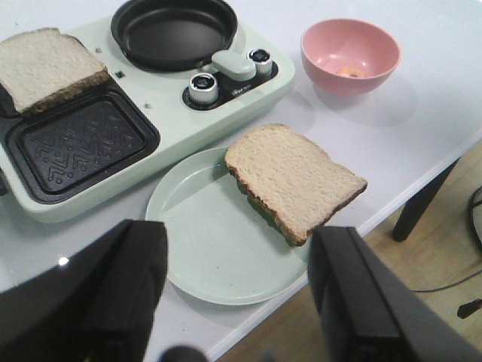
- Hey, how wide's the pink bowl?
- Roughly 0.133 meters.
